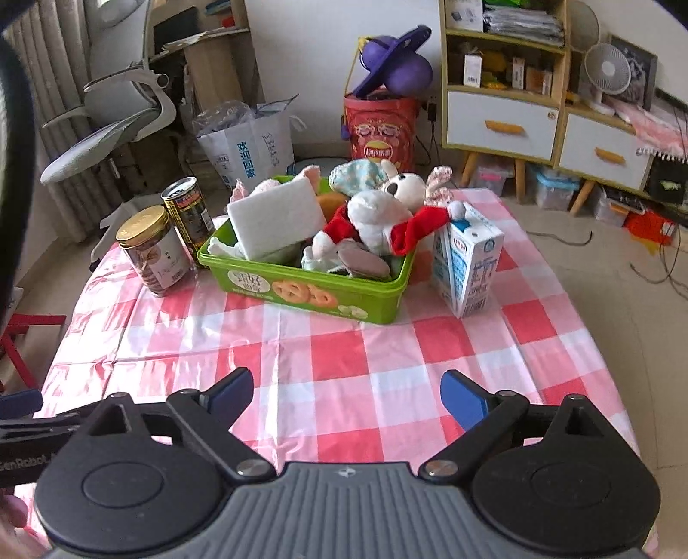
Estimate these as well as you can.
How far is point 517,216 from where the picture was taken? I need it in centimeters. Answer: Depth: 97.1 cm.
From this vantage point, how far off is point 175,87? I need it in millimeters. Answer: 929 mm or so.
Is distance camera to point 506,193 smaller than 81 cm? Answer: Nope
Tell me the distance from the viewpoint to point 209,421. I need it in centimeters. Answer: The camera is 7.2 cm from point 209,421.
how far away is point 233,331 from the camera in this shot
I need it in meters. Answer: Estimated at 0.355 m.
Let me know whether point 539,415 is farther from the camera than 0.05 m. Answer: Yep
